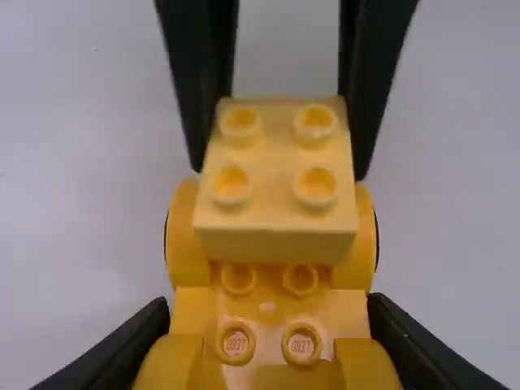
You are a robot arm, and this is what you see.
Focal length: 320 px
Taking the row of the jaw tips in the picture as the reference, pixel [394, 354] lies below it.
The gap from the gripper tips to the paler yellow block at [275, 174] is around 4.7 cm.
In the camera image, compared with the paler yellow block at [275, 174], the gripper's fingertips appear lower.
